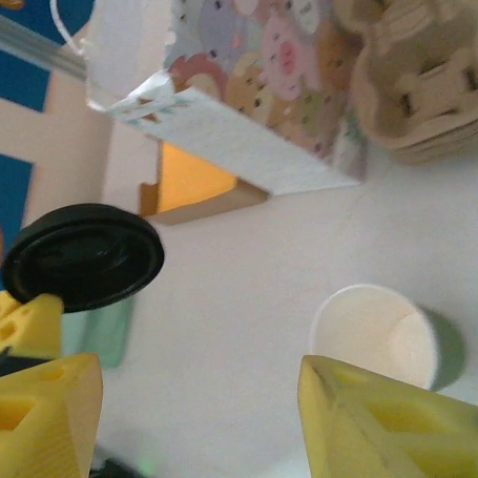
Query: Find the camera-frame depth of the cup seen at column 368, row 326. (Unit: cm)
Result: 33.2 cm.
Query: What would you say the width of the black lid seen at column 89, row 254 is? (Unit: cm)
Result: 8.6 cm.
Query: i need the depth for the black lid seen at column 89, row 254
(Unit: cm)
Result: 23.8 cm.
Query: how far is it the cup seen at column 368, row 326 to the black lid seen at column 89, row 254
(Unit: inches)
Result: 9.1 in.
